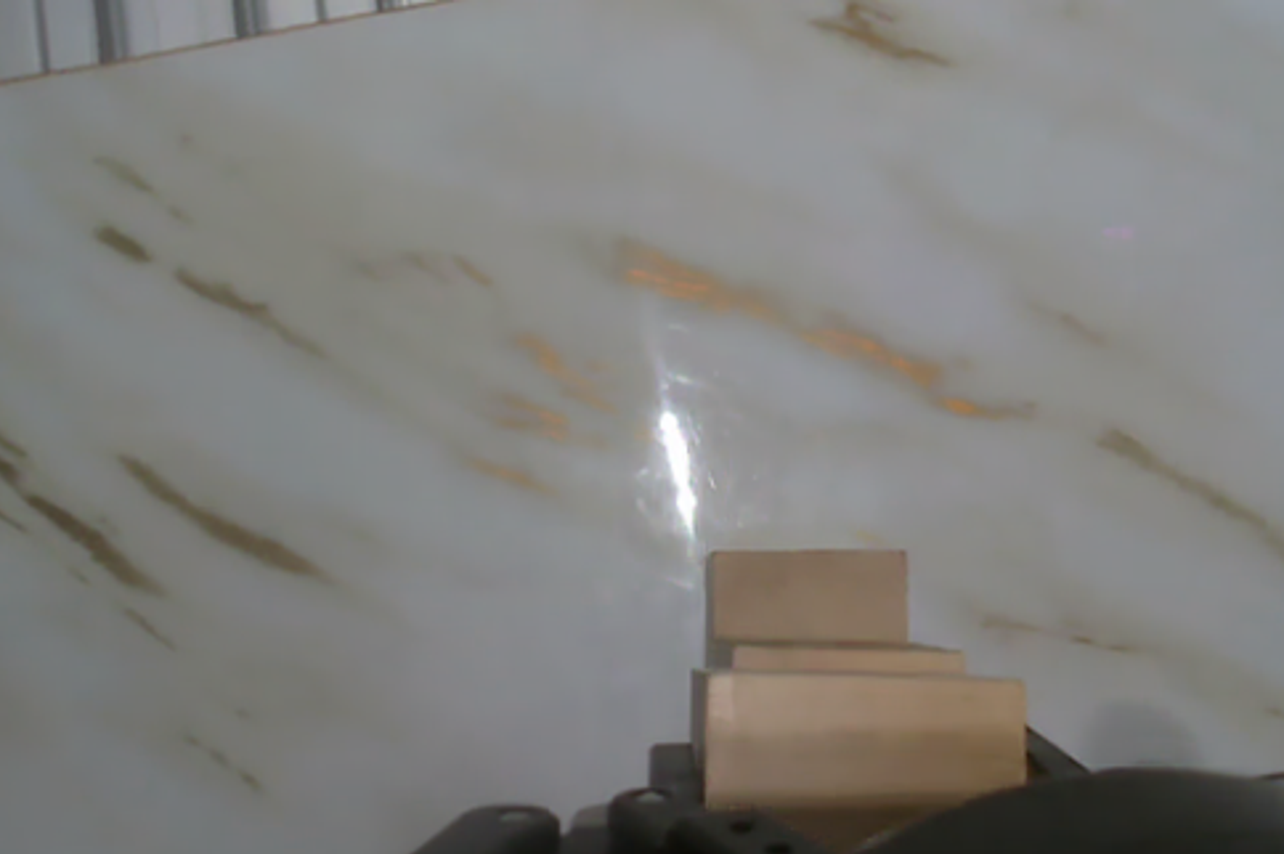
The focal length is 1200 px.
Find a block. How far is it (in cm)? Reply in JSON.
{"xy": [791, 595], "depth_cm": 29.3}
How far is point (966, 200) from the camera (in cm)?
35.6
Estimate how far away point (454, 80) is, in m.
0.369
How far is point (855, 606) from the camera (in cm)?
29.2
